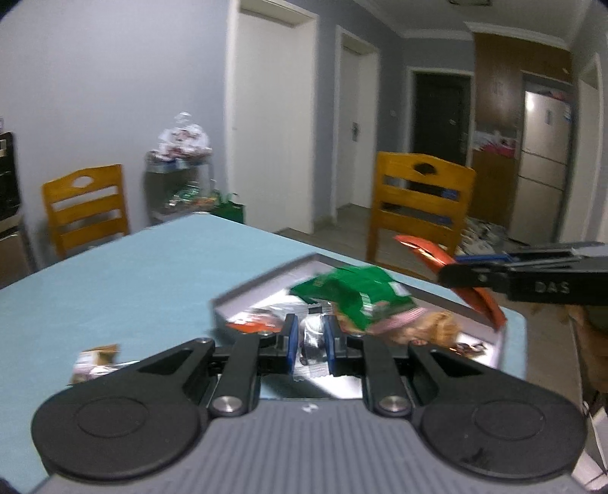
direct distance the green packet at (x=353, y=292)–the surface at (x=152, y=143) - 59 in
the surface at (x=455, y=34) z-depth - 103 in
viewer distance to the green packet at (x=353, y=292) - 11 in
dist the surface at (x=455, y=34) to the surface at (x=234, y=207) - 150 in
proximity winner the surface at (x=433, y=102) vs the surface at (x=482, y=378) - the surface at (x=482, y=378)
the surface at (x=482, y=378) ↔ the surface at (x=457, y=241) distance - 42 in
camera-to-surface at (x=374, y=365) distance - 3 in
